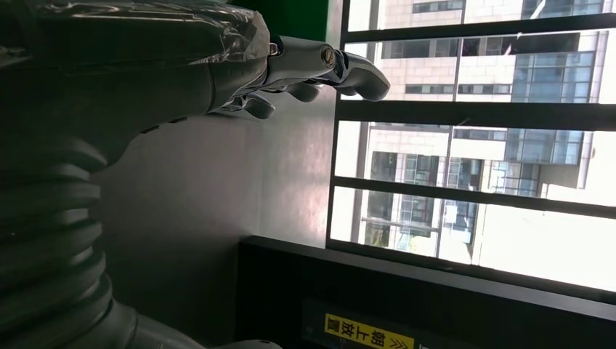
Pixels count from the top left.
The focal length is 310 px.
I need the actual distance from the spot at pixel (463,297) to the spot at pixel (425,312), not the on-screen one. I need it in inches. 1.4 in.
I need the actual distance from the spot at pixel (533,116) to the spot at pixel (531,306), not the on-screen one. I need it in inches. 75.6 in.
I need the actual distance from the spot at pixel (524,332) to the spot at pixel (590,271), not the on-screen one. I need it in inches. 78.9 in.
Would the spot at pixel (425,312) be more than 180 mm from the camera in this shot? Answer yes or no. Yes.
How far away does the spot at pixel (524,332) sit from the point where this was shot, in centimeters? 25.0 cm.
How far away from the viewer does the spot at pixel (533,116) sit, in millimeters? 1762 mm.
